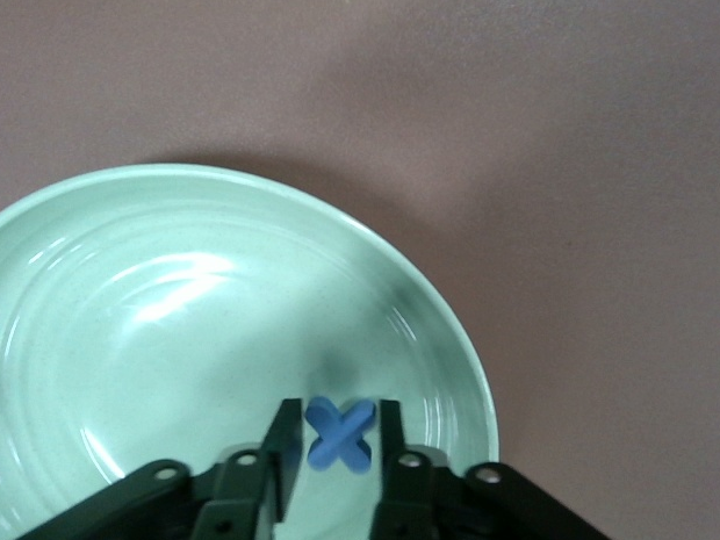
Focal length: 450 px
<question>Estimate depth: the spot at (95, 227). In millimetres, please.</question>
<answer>about 149 millimetres</answer>
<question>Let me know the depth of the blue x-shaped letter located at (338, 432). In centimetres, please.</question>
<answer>about 15.5 centimetres</answer>
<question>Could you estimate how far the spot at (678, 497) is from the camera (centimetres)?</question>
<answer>about 17.9 centimetres</answer>
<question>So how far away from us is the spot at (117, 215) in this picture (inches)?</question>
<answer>about 5.8 inches</answer>
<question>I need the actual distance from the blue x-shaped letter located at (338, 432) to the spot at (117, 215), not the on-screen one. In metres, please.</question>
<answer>about 0.103 metres</answer>
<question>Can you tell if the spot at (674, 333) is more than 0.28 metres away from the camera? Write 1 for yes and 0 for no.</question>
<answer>0</answer>
